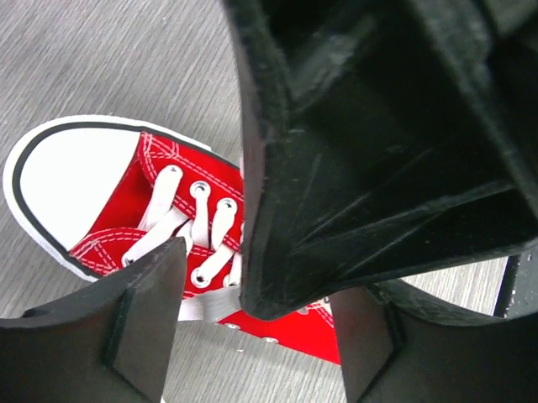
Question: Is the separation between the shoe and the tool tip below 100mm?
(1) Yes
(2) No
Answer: (1)

